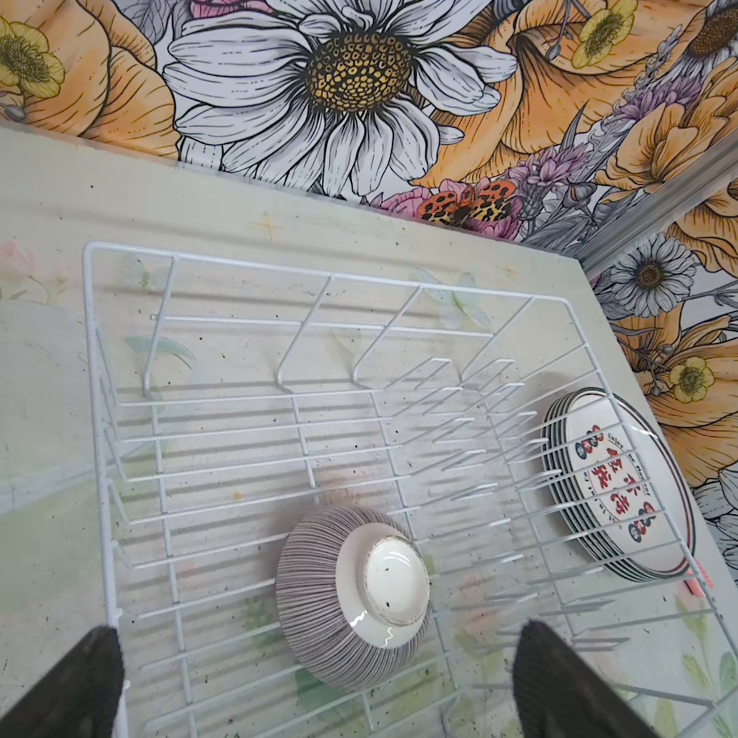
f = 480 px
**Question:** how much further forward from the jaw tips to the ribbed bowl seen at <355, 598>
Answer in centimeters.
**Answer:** 14.2 cm forward.

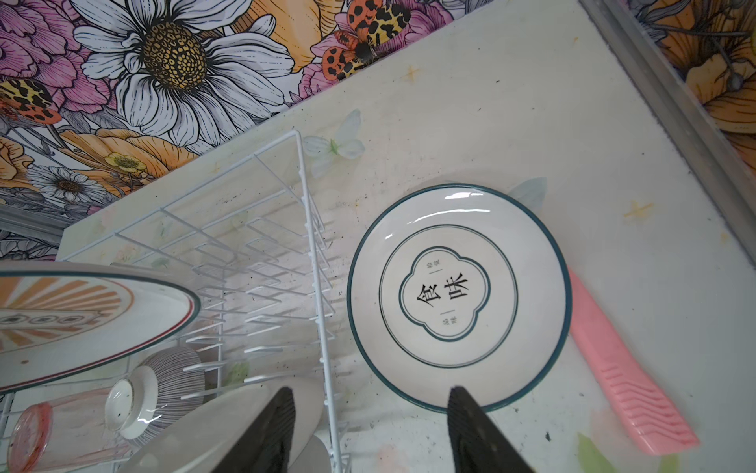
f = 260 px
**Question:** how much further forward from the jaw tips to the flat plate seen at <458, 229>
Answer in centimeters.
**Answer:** 19.3 cm forward.

